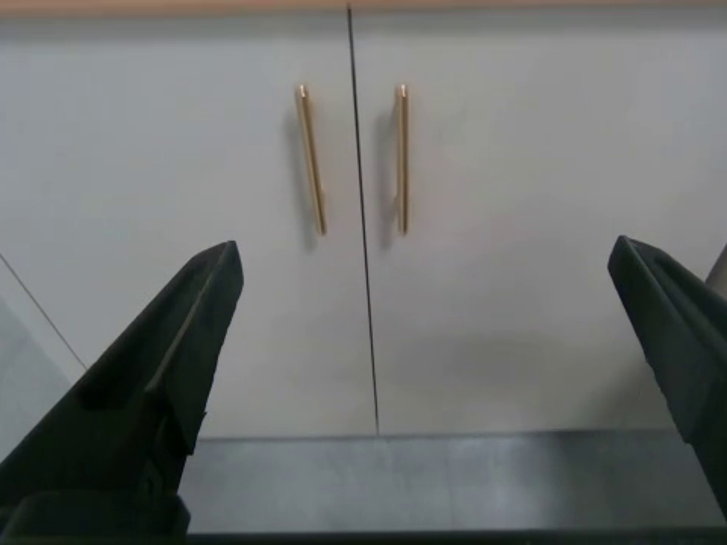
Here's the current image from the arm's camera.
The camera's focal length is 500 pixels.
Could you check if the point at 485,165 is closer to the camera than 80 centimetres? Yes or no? Yes.
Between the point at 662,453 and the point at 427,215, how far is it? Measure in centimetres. About 70.5 centimetres.
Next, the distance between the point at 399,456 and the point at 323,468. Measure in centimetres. About 13.2 centimetres.
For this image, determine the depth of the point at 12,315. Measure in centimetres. About 59.3 centimetres.
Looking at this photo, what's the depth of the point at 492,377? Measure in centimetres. About 65.2 centimetres.
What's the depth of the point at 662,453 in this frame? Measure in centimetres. About 83.6 centimetres.
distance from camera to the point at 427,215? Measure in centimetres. About 46.7 centimetres.
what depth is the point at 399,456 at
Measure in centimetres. About 85.6 centimetres.
